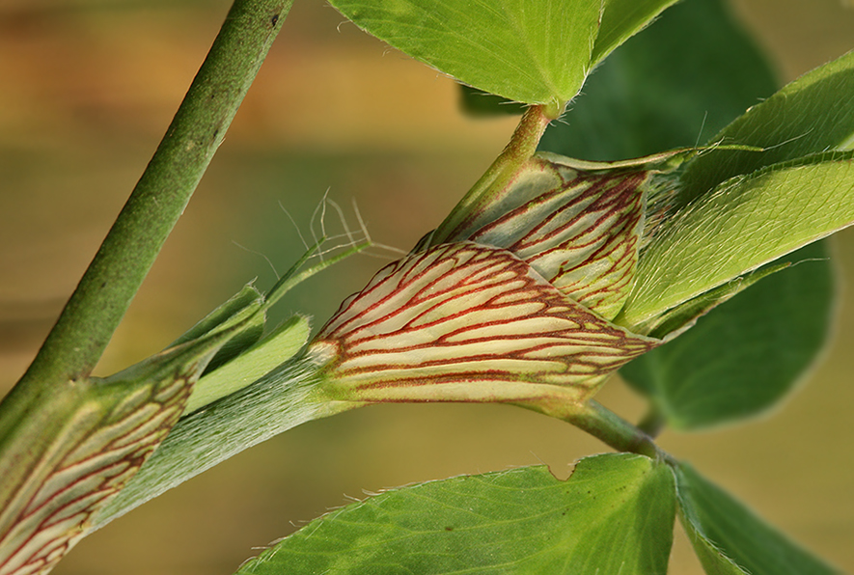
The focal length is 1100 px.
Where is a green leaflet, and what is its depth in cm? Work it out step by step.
Pixel: (742, 348)
Opposite edges: (659, 410), (833, 281)
Apparent size = √((833 − 659)² + (410 − 281)²) = 217 px
Physical size ≈ 1.1 cm
Depth = focal length × physical size / apparent size = 1100 × 1.1 / 217 = 5.6 cm
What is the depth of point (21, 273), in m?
0.07
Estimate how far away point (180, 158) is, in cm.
3.3
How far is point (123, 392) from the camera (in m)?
0.03
